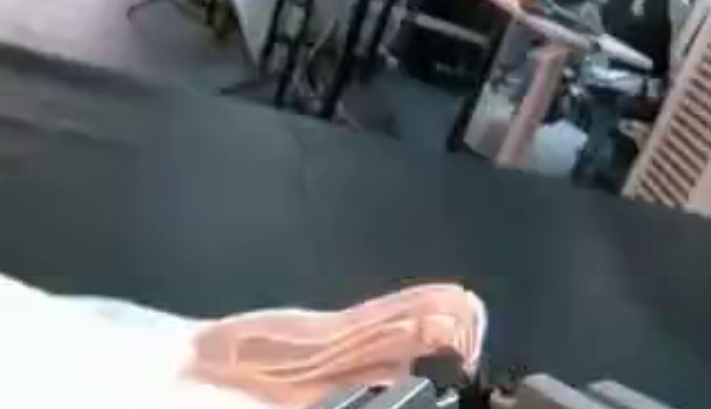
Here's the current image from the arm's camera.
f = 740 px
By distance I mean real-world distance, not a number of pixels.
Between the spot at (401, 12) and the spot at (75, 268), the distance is 415.0 cm.
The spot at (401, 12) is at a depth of 433.9 cm.
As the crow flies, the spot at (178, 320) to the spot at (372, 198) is 22.3 cm.
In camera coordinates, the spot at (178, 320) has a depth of 35.5 cm.
